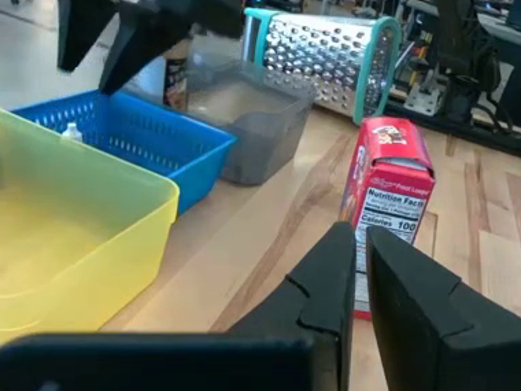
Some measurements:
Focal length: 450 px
**Would a 300 mm advance of the TCP along its approach vector fall short of the red carton at (391, 181)? Return a boolean.**
false

**Horizontal alignment with the red carton at (391, 181) requires moving which way, left or right?**
right

